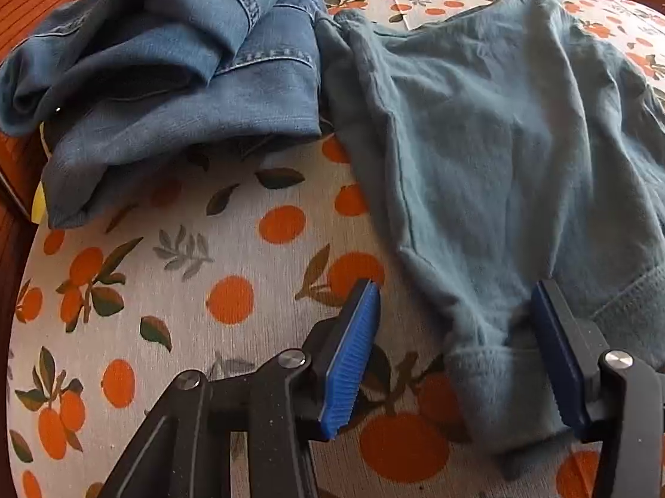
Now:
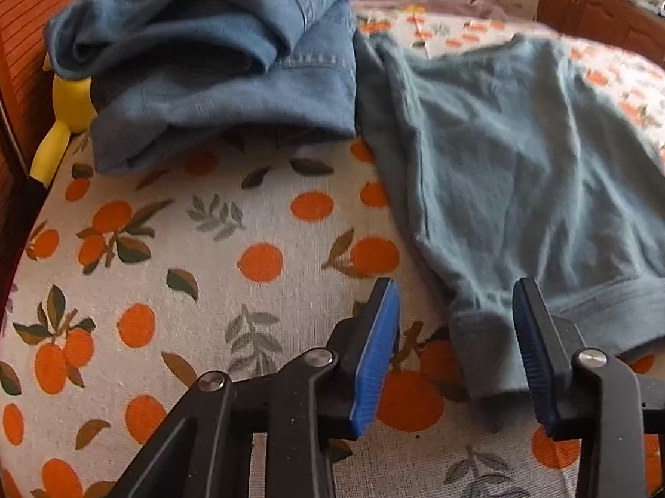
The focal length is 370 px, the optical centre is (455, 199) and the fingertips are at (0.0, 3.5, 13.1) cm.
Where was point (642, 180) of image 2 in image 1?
[661, 140]
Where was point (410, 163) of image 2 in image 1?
[387, 157]
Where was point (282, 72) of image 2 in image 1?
[228, 78]
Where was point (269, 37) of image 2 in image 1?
[206, 43]
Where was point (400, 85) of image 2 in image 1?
[368, 65]
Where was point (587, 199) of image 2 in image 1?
[599, 171]
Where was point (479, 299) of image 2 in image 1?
[481, 327]
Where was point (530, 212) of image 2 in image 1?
[534, 198]
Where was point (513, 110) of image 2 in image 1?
[505, 74]
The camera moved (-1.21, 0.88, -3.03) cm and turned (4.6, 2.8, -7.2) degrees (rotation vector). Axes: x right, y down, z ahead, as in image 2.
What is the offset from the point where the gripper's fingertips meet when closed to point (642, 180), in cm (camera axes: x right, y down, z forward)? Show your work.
Match in image 1: (661, 140)
Lens distortion: too large to triangulate
Estimated depth ≈ 22.7 cm
Right of the camera ≈ 12.6 cm
Down from the camera ≈ -1.3 cm
From the fingertips = (right, down, depth) − fingertips = (12.6, -1.3, 22.7) − (0.0, 3.5, 13.1) = (12.6, -4.8, 9.6) cm
Between the fingers? no
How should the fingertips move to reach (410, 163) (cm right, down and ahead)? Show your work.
Match in image 1: (387, 157)
Lens distortion: small
Corrected for the turn = (387, 157) rotated by (-4.6, -2.8, 7.2) degrees = (373, 177)
Parallax in x = 373 − 410 = -37 px
Pixels from centre = 373 − 455 = -82 px
Depth = (focal length × move right − pixels from centre × move ahead) / parallax = (370 × (-1.21) − (-82) × (-3.03)) / (-37) = (-447.7 − 248.46) / (-37) = -696.16 / (-37) = 18.8 cm
Right of the camera = (x − centre x) × depth / focal length = (410 − 455) × 18.8 / 370 = -2.3 cm
Down from the camera = (y − centre y) × depth / focal length = (163 − 199) × 18.8 / 370 = -1.8 cm
From the fingertips = (right, down, depth) − fingertips = (-2.3, -1.8, 18.8) − (0.0, 3.5, 13.1) = (-2.3, -5.3, 5.7) cm
Between the fingers? no
